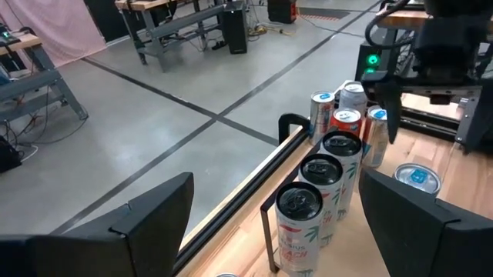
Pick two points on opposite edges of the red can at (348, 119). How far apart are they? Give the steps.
Real span ≈ 6.1 cm
Edges: (333, 114), (361, 124)
Span in pixels = √((361 - 333)² + (124 - 114)²) = 30 px
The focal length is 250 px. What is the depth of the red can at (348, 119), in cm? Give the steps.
Distance from the camera = focal length × real span / span in pixels = 250 × 6.1 / 30 = 50.8 cm
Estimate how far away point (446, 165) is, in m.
0.547
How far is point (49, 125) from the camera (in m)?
2.557
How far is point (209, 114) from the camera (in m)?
2.426
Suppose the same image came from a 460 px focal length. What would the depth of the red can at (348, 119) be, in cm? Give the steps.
Distance from the camera = focal length × real span / span in pixels = 460 × 6.1 / 30 = 93.5 cm
